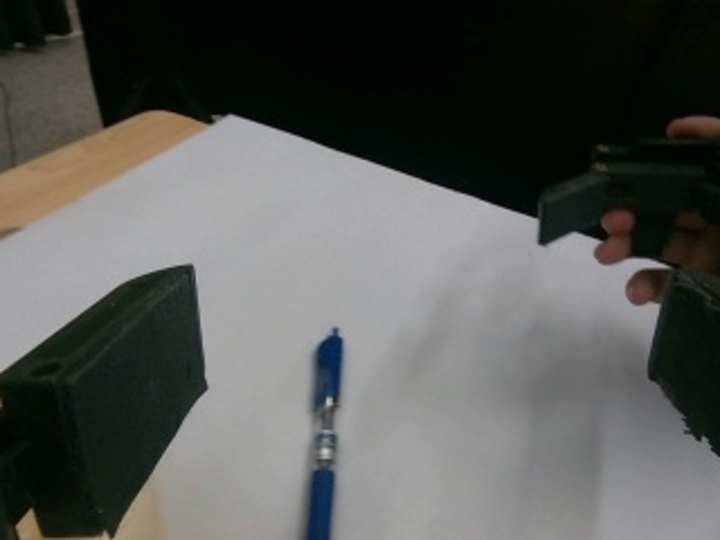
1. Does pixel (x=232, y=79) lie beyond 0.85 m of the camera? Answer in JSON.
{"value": true}
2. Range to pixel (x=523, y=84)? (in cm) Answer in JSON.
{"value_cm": 88.6}
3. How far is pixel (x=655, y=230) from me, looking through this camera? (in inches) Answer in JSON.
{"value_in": 9.2}
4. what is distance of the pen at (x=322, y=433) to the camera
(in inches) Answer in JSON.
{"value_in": 9.9}
